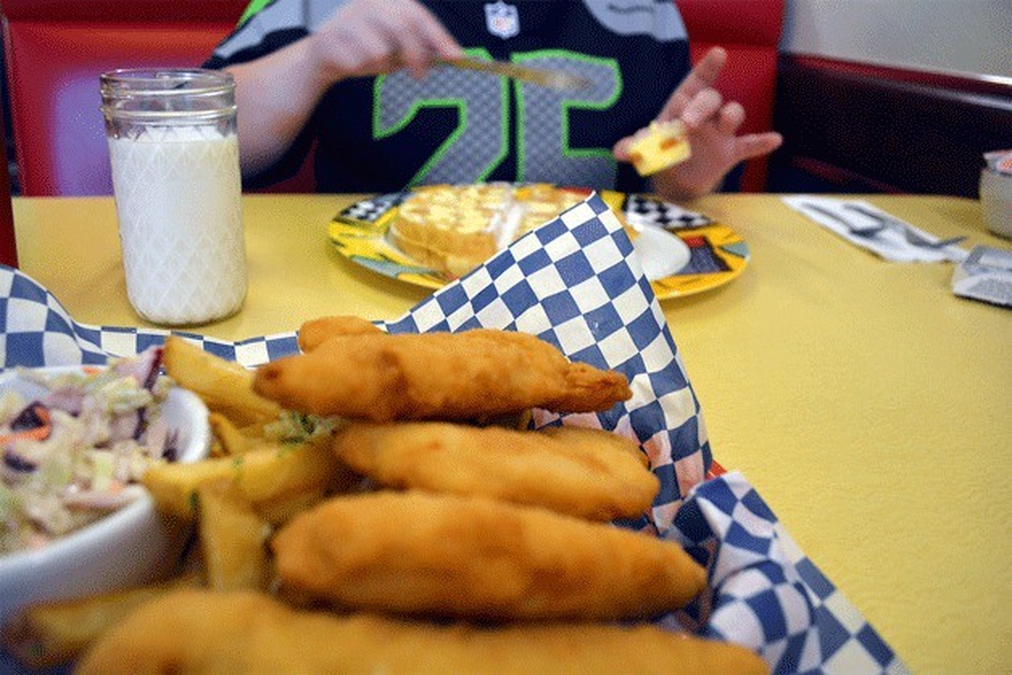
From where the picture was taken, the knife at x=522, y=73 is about 79.7 cm away.
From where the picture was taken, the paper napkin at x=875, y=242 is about 80.8 cm away.
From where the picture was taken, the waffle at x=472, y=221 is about 72.8 cm away.
